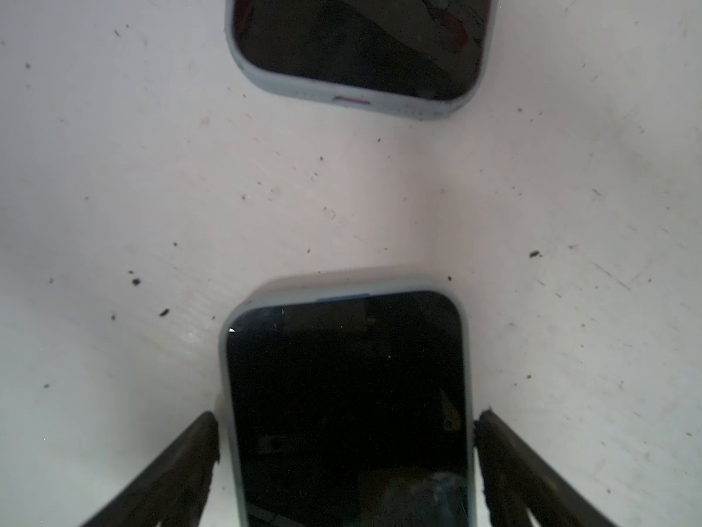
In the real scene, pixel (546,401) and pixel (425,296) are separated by 6 centimetres, point to point.
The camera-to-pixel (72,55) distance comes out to 8 centimetres.
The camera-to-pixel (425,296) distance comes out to 9 centimetres.
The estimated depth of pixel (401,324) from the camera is 9 centimetres.
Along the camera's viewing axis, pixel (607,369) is 11 centimetres out.
